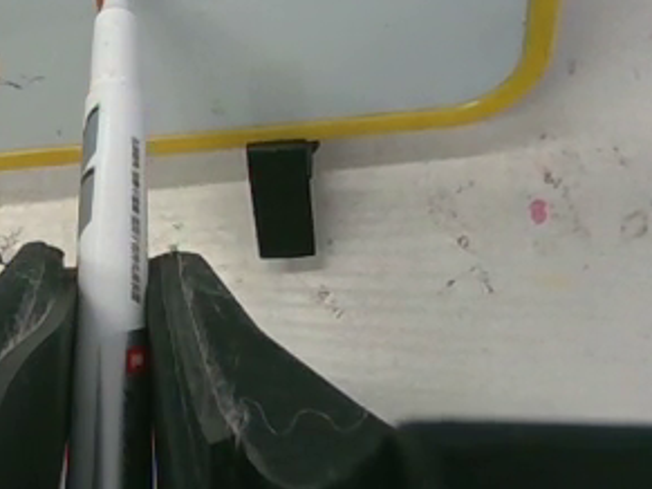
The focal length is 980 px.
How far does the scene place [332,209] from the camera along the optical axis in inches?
9.24

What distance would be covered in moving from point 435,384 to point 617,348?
1.51 inches

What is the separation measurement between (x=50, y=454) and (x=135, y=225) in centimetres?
4.9

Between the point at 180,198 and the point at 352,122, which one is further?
the point at 180,198

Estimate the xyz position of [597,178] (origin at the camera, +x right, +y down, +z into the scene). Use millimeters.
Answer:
(59, -15, 232)

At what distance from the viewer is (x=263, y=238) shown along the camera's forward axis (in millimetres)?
221

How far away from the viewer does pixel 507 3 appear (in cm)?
18.5

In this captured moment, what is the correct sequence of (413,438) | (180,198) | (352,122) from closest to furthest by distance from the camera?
(413,438)
(352,122)
(180,198)

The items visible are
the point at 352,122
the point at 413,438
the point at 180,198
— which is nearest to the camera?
the point at 413,438

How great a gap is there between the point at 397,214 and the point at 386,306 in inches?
0.84

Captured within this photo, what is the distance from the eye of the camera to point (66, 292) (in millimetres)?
117

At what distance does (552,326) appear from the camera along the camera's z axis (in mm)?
227

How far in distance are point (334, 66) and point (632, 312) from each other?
8.5cm

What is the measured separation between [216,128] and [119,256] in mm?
87

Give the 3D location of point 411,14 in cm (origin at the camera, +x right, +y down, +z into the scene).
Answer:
(1.5, -4.3, 18.6)

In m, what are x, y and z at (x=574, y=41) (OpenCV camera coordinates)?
(0.056, -0.048, 0.238)

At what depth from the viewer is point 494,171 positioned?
0.767ft

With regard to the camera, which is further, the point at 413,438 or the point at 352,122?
the point at 352,122

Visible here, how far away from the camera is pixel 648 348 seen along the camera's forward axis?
0.225 m

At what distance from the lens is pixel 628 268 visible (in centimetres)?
22.8

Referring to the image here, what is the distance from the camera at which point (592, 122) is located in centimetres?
23.4
